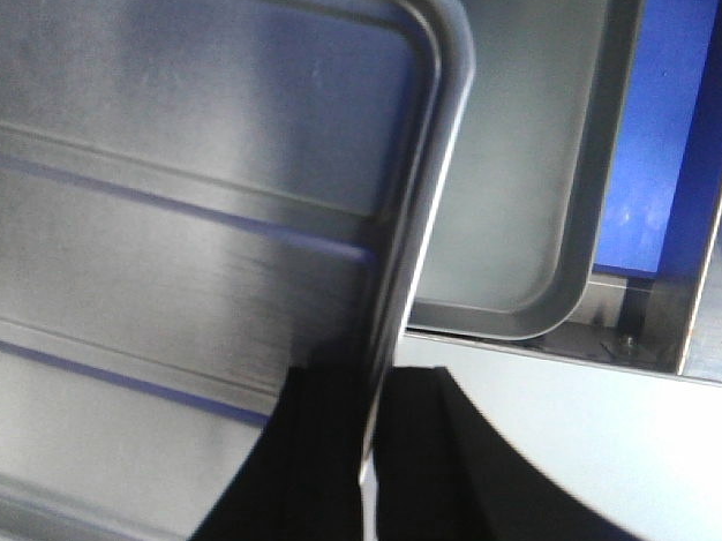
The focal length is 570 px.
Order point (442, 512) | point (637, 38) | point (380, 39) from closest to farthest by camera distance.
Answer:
point (442, 512) < point (380, 39) < point (637, 38)

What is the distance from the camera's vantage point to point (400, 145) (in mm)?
106

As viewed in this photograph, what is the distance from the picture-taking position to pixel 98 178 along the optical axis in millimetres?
120

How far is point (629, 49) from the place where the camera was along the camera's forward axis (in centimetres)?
25.7

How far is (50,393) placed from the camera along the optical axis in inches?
5.43

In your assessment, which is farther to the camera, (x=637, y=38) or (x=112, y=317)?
(x=637, y=38)

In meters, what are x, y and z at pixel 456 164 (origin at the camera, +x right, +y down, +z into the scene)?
(0.045, -0.051, 0.271)

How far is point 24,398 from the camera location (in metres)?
0.14

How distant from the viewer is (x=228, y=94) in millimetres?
113

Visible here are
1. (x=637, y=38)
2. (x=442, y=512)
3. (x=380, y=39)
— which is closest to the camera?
(x=442, y=512)

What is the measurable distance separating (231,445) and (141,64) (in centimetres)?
8.5

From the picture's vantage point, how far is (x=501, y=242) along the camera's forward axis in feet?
0.90

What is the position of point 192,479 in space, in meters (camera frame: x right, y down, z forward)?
(-0.040, 0.049, 0.138)

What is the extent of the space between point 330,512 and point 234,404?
2.44 inches

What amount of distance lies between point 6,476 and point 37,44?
0.11m

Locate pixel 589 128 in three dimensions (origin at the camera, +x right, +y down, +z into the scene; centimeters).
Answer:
(10.6, -6.6, 26.5)

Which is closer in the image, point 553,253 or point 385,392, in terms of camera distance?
point 385,392

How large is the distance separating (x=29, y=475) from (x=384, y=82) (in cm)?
13.1

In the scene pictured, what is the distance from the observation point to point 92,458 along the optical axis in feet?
0.47

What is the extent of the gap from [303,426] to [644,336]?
249mm

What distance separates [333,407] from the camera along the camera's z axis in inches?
3.75

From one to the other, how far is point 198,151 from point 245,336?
4.0 cm

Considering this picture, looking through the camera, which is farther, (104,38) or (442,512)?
(104,38)
